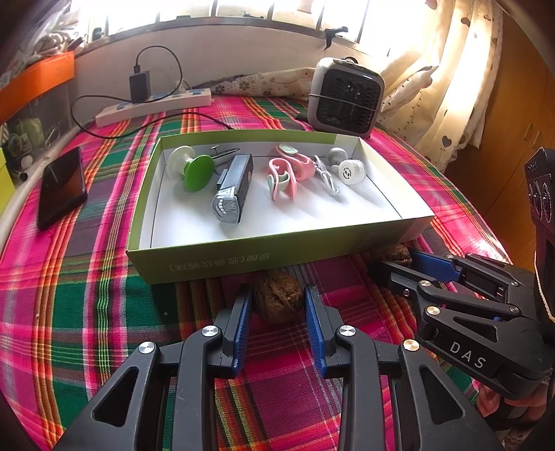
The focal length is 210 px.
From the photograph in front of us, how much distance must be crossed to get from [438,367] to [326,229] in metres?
0.094

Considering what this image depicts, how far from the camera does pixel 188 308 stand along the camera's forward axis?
11.7cm

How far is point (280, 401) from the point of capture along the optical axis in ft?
0.295

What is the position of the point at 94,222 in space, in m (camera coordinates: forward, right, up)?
(0.141, -0.166, 0.012)

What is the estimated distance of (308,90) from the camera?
1.442 ft

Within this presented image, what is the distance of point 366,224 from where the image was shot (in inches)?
5.18

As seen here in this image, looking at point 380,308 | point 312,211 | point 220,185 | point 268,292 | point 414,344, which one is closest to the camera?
point 414,344

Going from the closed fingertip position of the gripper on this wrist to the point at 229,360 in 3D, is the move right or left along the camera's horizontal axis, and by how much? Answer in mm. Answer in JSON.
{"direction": "left", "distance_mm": 17}

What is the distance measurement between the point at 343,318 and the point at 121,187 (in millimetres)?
235

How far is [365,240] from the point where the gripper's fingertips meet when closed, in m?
0.075

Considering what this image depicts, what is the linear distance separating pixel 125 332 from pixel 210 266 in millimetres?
72

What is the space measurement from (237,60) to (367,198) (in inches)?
18.79

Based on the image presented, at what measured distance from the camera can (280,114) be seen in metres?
0.363

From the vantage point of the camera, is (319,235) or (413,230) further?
(413,230)

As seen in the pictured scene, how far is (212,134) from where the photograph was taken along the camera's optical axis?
192 mm

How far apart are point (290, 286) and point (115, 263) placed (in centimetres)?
12.7

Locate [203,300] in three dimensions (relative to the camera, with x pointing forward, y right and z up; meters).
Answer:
(0.122, -0.045, -0.040)

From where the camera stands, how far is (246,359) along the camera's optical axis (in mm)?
103

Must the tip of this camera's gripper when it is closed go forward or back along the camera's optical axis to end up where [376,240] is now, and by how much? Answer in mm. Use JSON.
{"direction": "forward", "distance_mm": 23}

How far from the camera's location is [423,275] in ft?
0.365

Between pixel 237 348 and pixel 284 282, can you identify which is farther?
pixel 284 282

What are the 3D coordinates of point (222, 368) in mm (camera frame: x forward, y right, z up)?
(65, -20, -48)

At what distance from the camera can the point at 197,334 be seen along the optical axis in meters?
0.076

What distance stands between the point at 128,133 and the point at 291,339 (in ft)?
1.227

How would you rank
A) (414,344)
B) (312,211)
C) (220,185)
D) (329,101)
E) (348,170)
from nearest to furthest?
(414,344), (220,185), (312,211), (348,170), (329,101)

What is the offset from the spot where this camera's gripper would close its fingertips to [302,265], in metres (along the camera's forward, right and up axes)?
(0.019, 0.019, 0.014)

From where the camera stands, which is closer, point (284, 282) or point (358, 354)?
point (358, 354)
